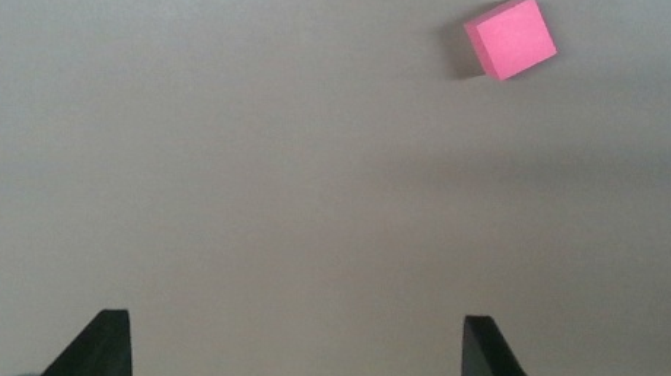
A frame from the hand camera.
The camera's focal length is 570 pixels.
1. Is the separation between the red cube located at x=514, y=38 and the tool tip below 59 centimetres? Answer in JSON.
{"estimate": true}
